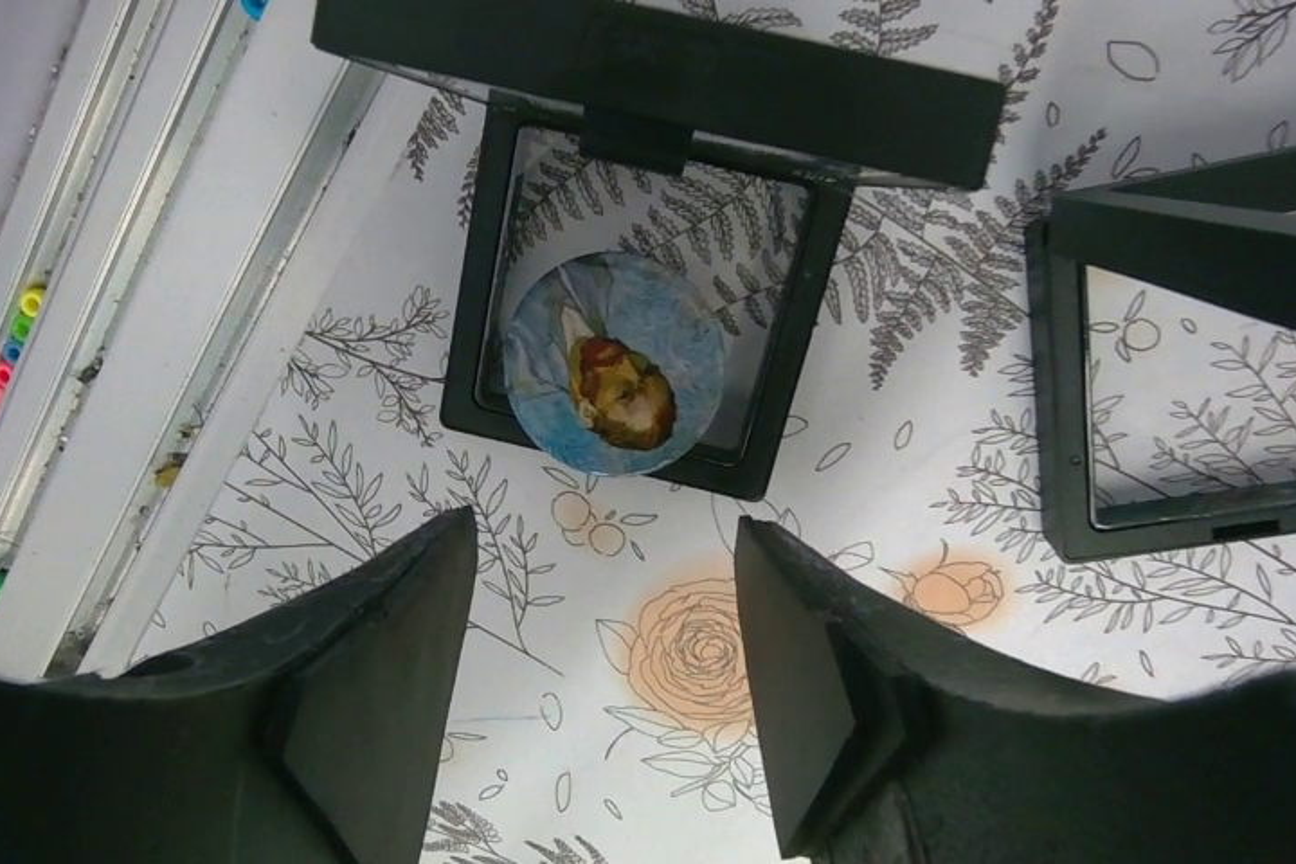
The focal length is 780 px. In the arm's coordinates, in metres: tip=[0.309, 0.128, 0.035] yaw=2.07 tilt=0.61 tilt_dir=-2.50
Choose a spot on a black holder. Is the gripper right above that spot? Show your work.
Black holder: at (1205, 233)
Going straight down, the gripper lands at: (613, 494)
Offset right in the picture ~ 0.079 m
Offset up in the picture ~ 0.059 m
Picture right, in the arm's axes = (cos(yaw), sin(yaw)) = (cos(2.07), sin(2.07)) = (-0.479, 0.878)
Picture up, in the arm's axes = (-sin(yaw), cos(yaw)) = (-0.878, -0.479)
Move = offset right * picture right + offset up * picture up = 0.079 * (-0.479, 0.878) + 0.059 * (-0.878, -0.479) = (-0.090, 0.041) m
Goal = tip + move = (0.309, 0.128) + (-0.090, 0.041) = (0.219, 0.169) m
Distance to move = sqrt((-0.090)**2 + 0.041**2) = 0.099 m
Lined up (within 0.02 m)? 0.099 >= 0.02, so no
